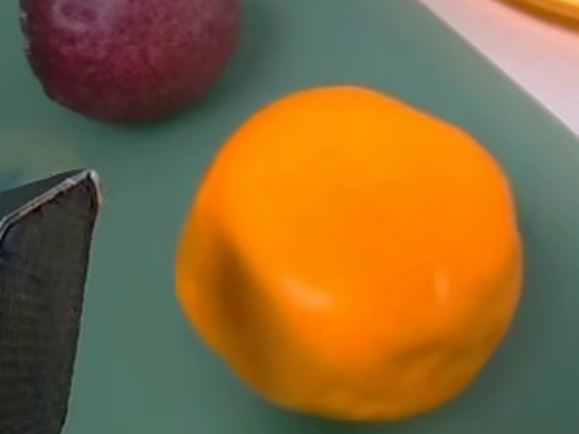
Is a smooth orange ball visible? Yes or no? yes
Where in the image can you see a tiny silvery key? I can't find the tiny silvery key in this picture.
